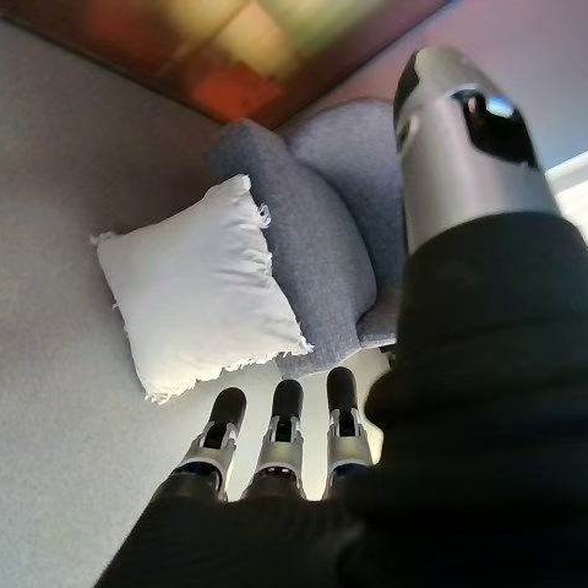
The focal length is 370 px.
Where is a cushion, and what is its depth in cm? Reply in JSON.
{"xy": [203, 306], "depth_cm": 71.9}
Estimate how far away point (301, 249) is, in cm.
80.8
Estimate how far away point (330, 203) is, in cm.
104.0
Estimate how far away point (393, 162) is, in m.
1.160
